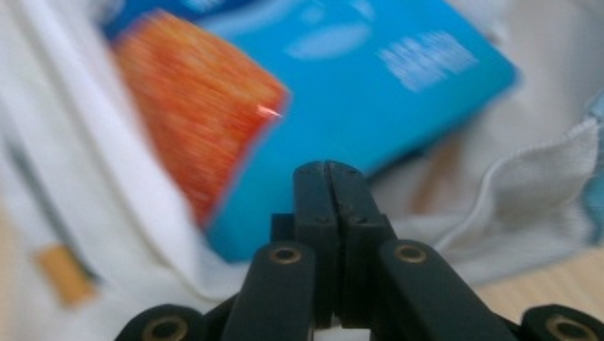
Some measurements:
What's the z-distance of the point at x=172, y=76 from the camera?
13.8 cm
Tell me the distance from the camera to the point at x=310, y=49.
13.7 cm
For this image, determine the depth of the point at x=312, y=212.
8.0 cm
I'm trying to tell which is farther from the camera, the point at x=351, y=296 or the point at x=221, y=32.
the point at x=221, y=32
Guess how far the point at x=53, y=105 is from the lens.
13.8 cm
I'd like to know the distance between the point at x=310, y=49 and the point at x=172, y=76.
5.2 cm
Range to the point at x=195, y=72?
13.7 cm
